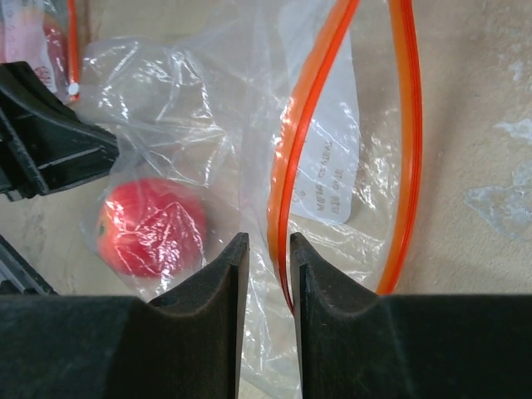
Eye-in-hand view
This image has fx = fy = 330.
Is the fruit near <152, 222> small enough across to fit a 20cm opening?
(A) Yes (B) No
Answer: A
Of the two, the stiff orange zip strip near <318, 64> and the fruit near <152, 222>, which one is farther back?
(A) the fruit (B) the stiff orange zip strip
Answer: A
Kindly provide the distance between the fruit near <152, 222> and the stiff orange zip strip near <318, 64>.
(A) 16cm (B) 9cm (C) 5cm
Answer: A
